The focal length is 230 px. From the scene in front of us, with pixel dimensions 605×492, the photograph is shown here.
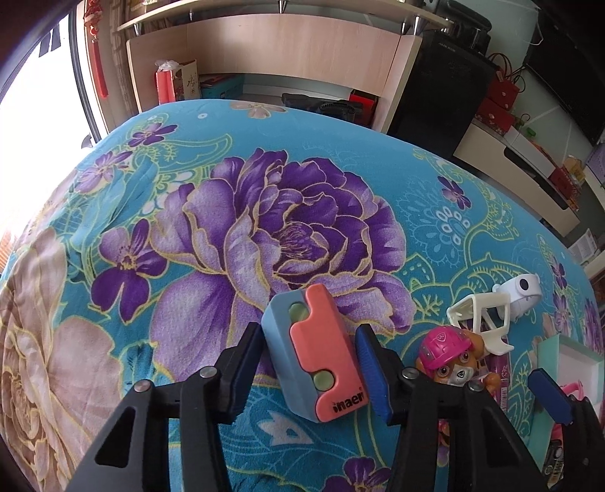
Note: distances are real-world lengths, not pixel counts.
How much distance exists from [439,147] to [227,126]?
1.128 meters

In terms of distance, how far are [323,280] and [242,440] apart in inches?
4.22

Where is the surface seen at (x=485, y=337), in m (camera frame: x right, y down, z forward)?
(0.120, 0.048, 0.117)

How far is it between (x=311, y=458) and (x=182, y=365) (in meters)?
0.087

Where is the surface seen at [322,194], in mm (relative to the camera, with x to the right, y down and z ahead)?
(13, -58, 181)

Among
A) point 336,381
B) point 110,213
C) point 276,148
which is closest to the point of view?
point 336,381

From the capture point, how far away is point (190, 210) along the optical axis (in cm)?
15.5

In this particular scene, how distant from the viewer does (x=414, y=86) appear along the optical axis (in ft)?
2.350

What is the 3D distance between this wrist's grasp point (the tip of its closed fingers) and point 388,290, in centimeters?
6.1

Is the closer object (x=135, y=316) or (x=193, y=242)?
(x=135, y=316)

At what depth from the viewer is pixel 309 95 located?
116.0cm

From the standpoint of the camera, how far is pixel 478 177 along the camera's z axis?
3.608 ft

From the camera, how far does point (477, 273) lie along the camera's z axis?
0.168 meters

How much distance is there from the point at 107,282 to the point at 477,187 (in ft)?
1.286

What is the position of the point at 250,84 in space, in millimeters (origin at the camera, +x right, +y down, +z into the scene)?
(-374, -1208, 1151)

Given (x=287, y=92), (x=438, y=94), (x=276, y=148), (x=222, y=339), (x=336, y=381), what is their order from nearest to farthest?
1. (x=336, y=381)
2. (x=222, y=339)
3. (x=276, y=148)
4. (x=438, y=94)
5. (x=287, y=92)

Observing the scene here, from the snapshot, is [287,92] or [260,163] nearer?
[260,163]

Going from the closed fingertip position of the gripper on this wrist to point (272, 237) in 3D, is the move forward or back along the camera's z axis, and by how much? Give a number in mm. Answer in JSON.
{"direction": "forward", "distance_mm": 26}

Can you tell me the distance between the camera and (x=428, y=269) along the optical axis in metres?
0.161

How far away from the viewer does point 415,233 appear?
17.5cm

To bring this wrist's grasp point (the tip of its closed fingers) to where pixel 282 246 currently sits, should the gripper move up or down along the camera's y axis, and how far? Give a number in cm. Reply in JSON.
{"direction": "up", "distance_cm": 4.8}

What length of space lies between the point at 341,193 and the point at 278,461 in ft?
0.637

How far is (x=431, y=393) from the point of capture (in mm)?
63

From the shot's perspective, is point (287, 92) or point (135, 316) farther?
point (287, 92)

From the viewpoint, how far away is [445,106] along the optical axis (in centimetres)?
73.4

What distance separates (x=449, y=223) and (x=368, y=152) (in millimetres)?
112

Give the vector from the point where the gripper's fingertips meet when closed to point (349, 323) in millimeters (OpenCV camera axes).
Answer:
(26, -1, 4)
